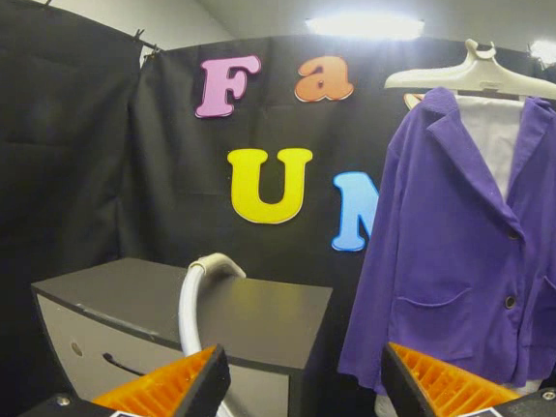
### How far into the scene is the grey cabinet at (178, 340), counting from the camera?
Maybe 364 millimeters.

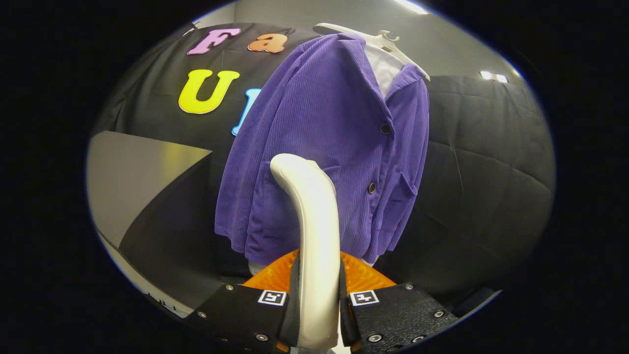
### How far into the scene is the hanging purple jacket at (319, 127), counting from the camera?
Maybe 243 millimeters.

